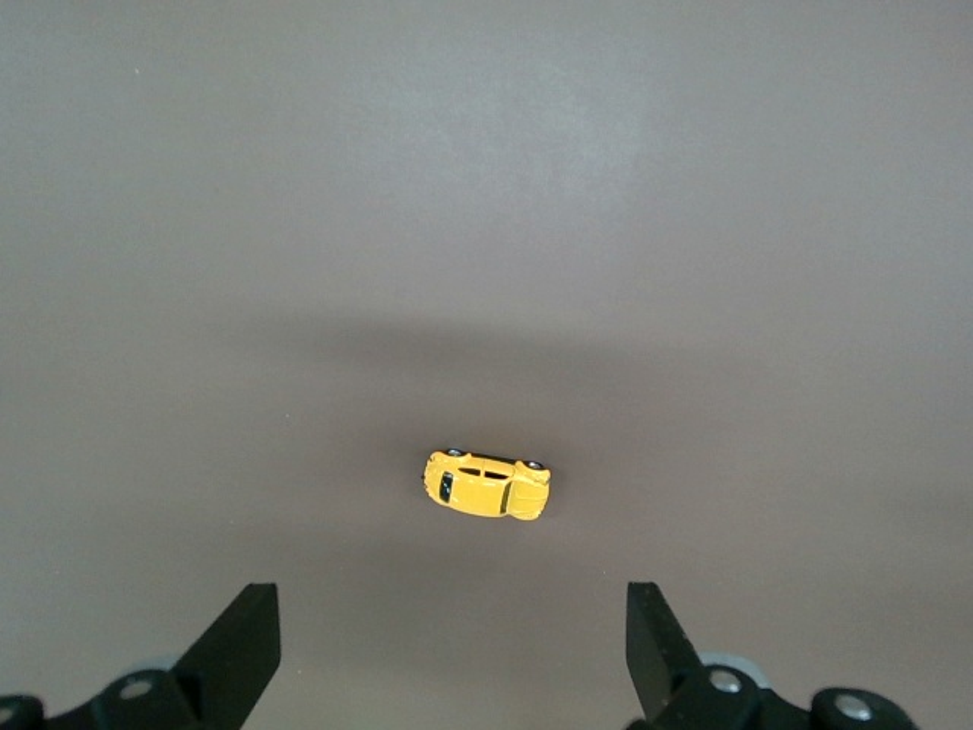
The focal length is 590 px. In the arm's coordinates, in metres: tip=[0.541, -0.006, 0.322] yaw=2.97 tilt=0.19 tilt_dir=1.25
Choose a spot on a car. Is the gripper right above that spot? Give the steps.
Car: at (481, 485)
Spot straight below the gripper: (489, 336)
Gap right in the image ≈ -0.009 m
Gap up in the image ≈ -0.114 m
Image right, in the arm's axes = (cos(yaw), sin(yaw)) = (cos(2.97), sin(2.97)) = (-0.985, 0.171)
Image up, in the arm's axes = (-sin(yaw), cos(yaw)) = (-0.171, -0.985)
Move = gap right × image right + gap up × image up = -0.009 × (-0.985, 0.171) + (-0.114) × (-0.171, -0.985) = (0.028, 0.111) m
Goal = tip + move = (0.541, -0.006) + (0.028, 0.111) = (0.569, 0.105) m
Distance to move = √(0.028² + 0.111²) = 0.114 m
Lined up (within 0.02 m)? 0.114 ≥ 0.02, so no
